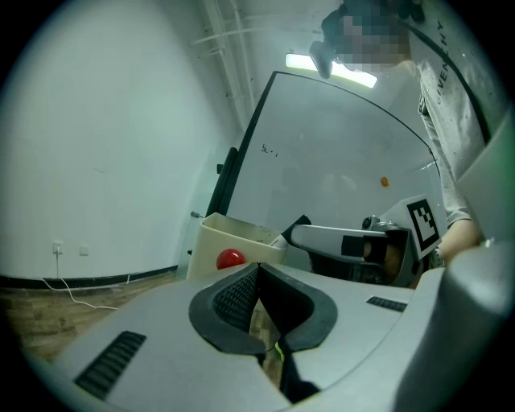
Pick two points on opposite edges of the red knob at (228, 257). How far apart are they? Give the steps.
Real span ≈ 2.9 cm
Endpoints: (216, 261), (243, 254)
Apparent span = √((243 − 216)² + (261 − 254)²) = 28 px
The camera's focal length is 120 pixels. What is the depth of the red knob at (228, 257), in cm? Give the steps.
Depth = focal length × real span / apparent span = 120 × 2.9 / 28 = 12.4 cm
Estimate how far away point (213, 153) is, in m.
2.15
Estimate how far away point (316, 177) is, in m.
0.28
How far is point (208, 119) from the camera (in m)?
1.76
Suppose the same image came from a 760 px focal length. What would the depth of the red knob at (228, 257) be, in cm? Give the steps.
Depth = focal length × real span / apparent span = 760 × 2.9 / 28 = 78.7 cm
